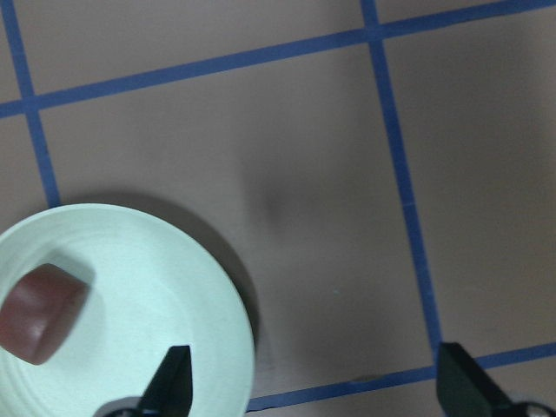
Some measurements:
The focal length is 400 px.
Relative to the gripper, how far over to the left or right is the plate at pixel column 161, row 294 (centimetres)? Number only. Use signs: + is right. -9.7
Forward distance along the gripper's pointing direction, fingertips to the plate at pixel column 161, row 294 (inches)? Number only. 4.7
